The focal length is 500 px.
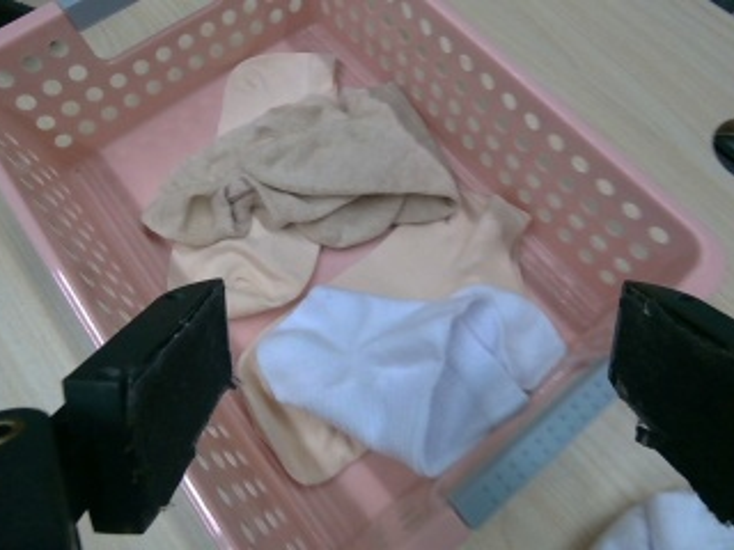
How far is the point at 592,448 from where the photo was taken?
244 millimetres

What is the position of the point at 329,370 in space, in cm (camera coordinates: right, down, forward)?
(-1.8, 4.4, 23.4)

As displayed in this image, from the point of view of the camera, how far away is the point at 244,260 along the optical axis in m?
0.275

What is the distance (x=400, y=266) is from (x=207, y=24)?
0.601ft

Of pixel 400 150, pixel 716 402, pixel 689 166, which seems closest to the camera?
pixel 716 402

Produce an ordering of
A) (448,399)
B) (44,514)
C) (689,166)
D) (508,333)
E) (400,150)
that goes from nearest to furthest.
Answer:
(44,514)
(448,399)
(508,333)
(400,150)
(689,166)

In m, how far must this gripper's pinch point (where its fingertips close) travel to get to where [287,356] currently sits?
0.136

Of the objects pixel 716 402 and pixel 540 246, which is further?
pixel 540 246

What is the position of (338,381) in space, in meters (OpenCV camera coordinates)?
(-0.013, 0.049, 0.231)

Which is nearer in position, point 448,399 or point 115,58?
point 448,399

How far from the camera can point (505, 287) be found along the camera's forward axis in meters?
0.263

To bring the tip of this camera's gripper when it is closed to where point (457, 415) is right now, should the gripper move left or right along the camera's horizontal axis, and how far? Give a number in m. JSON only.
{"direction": "right", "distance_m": 0.027}

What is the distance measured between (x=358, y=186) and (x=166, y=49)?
142mm

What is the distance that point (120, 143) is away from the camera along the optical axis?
31.1 cm

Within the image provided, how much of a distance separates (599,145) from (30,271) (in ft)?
0.998

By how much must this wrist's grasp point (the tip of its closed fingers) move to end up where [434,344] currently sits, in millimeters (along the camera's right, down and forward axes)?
(20, 25, 114)

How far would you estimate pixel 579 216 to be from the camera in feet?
0.800

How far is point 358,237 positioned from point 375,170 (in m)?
0.037

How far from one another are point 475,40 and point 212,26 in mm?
162

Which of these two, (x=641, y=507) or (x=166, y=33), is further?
(x=166, y=33)

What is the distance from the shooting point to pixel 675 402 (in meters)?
0.077

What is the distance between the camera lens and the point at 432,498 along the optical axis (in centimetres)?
18.5

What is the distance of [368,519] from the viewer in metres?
0.233

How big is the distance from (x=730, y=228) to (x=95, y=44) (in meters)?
0.427

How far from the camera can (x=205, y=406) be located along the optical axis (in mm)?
85

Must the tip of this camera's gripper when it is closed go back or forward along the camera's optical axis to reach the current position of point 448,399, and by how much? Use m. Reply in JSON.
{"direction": "forward", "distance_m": 0.103}

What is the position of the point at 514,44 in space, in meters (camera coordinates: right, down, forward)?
(0.101, -0.157, 0.336)
